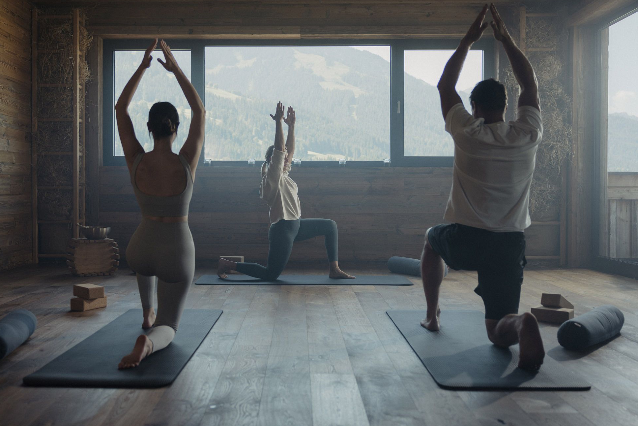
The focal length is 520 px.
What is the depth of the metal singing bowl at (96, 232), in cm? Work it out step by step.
Endpoints: (77, 225), (110, 229)
True size ≈ 32.2 cm
Apparent size = sqrt((110 - 77)^2 + (229 - 225)^2) = 33 px
Distance = focal length * true size / apparent size = 520 * 32.2 / 33 = 507.4 cm
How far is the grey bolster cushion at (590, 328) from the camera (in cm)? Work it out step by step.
Endpoints: (559, 343), (623, 314)
True size ≈ 34.9 cm
Apparent size = sqrt((623 - 559)^2 + (343 - 314)^2) = 70 px
Distance = focal length * true size / apparent size = 520 * 34.9 / 70 = 259.3 cm
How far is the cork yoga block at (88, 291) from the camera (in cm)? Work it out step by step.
Endpoints: (73, 291), (104, 291)
True size ≈ 20.5 cm
Apparent size = 104 - 73 = 31 px
Distance = focal length * true size / apparent size = 520 * 20.5 / 31 = 343.9 cm
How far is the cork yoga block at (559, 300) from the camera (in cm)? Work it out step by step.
Endpoints: (540, 303), (572, 304)
True size ≈ 20.1 cm
Apparent size = sqrt((572 - 540)^2 + (304 - 303)^2) = 32 px
Distance = focal length * true size / apparent size = 520 * 20.1 / 32 = 326.6 cm
